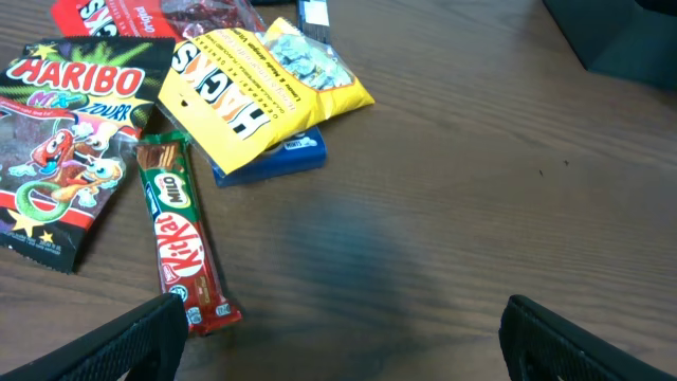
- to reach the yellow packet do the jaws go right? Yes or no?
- no
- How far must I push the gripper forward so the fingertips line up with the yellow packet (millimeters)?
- 154 mm
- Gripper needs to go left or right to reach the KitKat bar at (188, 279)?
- left
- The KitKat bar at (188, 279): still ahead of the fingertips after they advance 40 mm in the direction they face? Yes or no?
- yes
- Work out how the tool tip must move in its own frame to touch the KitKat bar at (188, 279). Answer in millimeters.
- left 78 mm, then down 46 mm, then forward 67 mm
